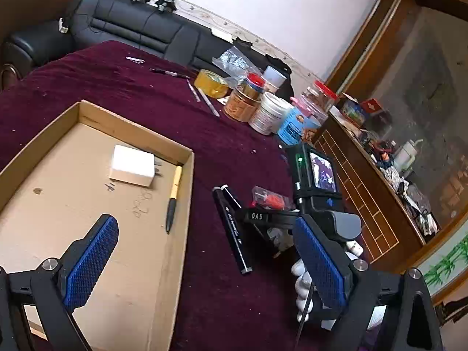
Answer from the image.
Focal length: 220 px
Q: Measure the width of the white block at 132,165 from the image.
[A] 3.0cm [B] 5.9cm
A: B
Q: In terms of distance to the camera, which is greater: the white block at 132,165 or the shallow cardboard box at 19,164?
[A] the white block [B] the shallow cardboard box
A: A
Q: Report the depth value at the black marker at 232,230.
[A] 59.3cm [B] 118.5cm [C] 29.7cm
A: C
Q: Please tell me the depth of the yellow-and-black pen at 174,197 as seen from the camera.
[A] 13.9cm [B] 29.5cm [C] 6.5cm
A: B
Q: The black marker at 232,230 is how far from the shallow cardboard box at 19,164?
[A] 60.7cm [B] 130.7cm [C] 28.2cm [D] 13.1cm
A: C
